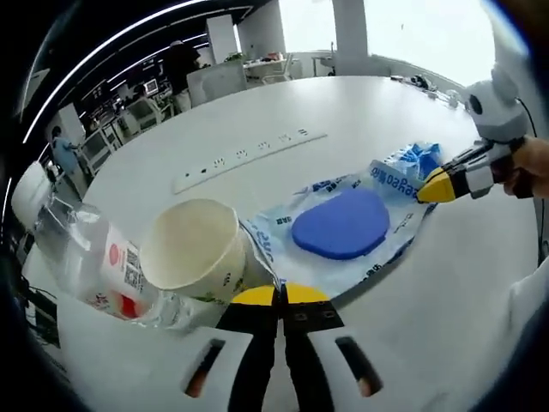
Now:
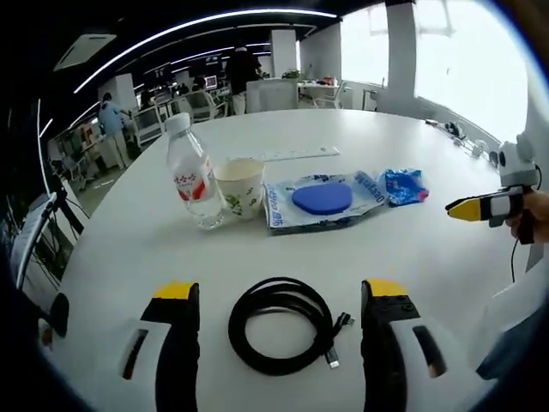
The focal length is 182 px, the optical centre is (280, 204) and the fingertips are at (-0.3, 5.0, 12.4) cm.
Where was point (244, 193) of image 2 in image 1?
[219, 286]
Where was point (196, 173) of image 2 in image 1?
[102, 291]
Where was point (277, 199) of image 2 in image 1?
[272, 248]
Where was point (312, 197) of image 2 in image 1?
[329, 229]
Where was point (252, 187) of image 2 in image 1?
[229, 272]
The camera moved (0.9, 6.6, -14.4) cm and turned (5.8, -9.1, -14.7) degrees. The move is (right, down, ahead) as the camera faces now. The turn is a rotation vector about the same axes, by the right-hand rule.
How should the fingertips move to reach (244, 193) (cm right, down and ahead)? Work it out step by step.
Match in image 1: (219, 286)
Lens distortion: large, but it has little effect on this depth
With the camera's turn undone = (219, 286) rotated by (-5.8, 9.1, 14.7) degrees = (227, 290)
Parallax in y = 290 - 193 = 97 px
Pixels from centre = 290 - 204 = 86 px
Depth = (focal length * move down - pixels from centre * move ahead) / parallax = (182 * 6.6 - 86 * (-14.4)) / 97 = (1201.2 - (-1238.4)) / 97 = 2439.6 / 97 = 25.2 cm
Right of the camera = (x - centre x) * depth / focal length = (244 - 280) * 25.2 / 182 = -5.0 cm
Down from the camera = (y - centre y) * depth / focal length = (193 - 204) * 25.2 / 182 = -1.5 cm
From the fingertips = (right, down, depth) - fingertips = (-5.0, -1.5, 25.2) - (-0.3, 5.0, 12.4) = (-4.7, -6.5, 12.8) cm
Is that point where the fingertips would close? no
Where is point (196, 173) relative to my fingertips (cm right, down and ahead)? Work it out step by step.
Match in image 1: (102, 291)
Lens distortion: too large to triangulate
Estimated depth ≈ 20.8 cm
Right of the camera ≈ -10.5 cm
Down from the camera ≈ -3.8 cm
From the fingertips = (right, down, depth) - fingertips = (-10.5, -3.8, 20.8) - (-0.3, 5.0, 12.4) = (-10.2, -8.8, 8.4) cm
Is that point where the fingertips would close? no
